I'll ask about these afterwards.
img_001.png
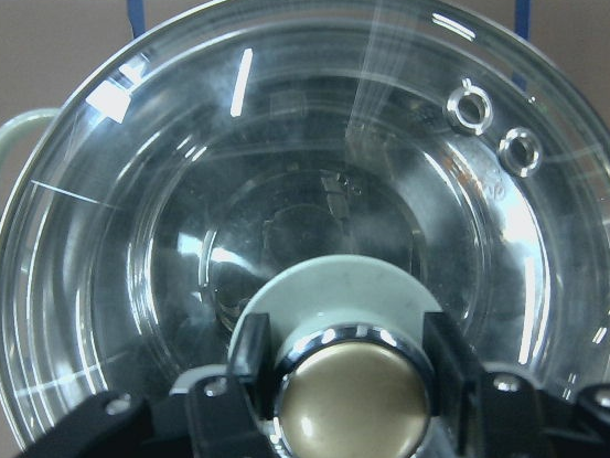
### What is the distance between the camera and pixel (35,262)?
Depth: 18.4 cm.

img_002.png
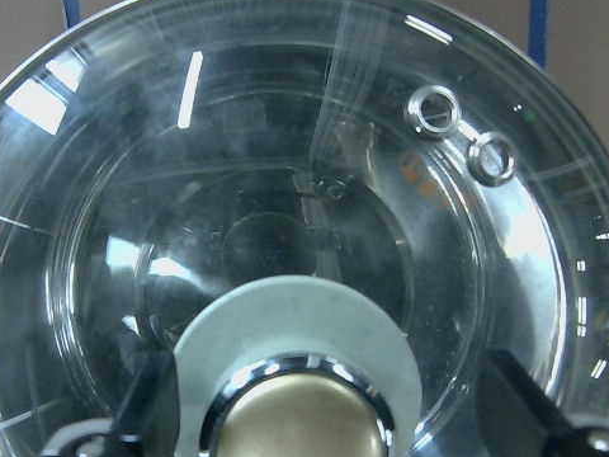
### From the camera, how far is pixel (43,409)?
19.7 cm.

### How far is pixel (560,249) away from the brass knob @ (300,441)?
roughly 11.3 cm

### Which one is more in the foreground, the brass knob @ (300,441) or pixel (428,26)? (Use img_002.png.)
The brass knob @ (300,441) is nearer.

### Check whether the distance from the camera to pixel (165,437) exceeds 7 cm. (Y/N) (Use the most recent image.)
Y

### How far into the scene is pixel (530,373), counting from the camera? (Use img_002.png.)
The depth is 20.8 cm.

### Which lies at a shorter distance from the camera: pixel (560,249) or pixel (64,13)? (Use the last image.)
Pixel (560,249), I think.

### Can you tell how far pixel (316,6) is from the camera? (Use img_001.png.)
About 18.1 cm.

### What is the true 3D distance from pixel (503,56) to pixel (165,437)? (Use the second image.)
Approximately 13.8 cm.

